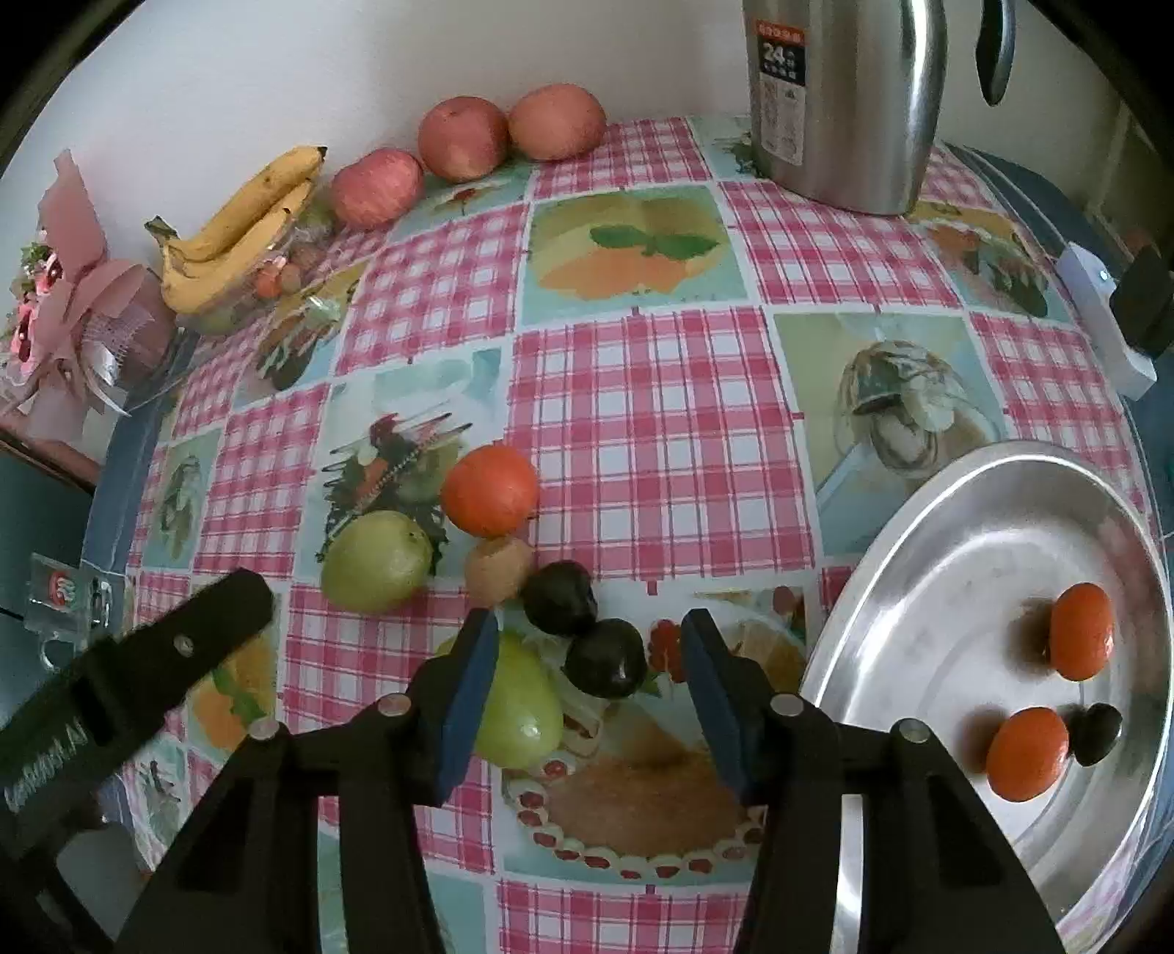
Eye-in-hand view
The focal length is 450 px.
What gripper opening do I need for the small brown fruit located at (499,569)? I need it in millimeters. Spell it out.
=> Twenty-four millimetres.
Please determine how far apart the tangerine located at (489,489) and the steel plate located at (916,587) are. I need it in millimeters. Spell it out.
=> One hundred sixty-one millimetres.
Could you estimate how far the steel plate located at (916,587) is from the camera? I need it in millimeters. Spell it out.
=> One hundred thirty-one millimetres.
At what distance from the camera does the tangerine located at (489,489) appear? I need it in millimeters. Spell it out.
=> One hundred fifty-five millimetres.
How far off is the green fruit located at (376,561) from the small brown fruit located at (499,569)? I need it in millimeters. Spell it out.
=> Forty-seven millimetres.
